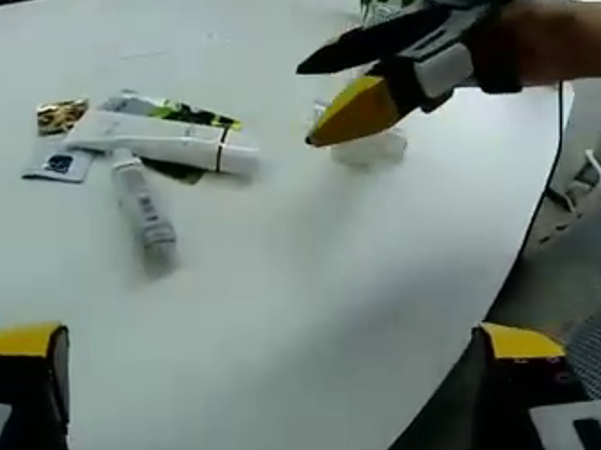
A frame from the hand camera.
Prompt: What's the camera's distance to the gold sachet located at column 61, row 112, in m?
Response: Roughly 0.345 metres.

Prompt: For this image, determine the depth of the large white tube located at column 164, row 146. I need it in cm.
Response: Roughly 31.4 centimetres.

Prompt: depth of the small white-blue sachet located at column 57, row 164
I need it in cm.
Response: Roughly 28.7 centimetres.

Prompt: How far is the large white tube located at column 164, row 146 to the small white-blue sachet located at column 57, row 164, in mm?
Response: Roughly 104 millimetres.

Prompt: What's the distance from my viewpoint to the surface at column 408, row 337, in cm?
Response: Roughly 25.1 centimetres.

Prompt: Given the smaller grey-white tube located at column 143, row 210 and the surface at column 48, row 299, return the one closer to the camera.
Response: The surface at column 48, row 299.

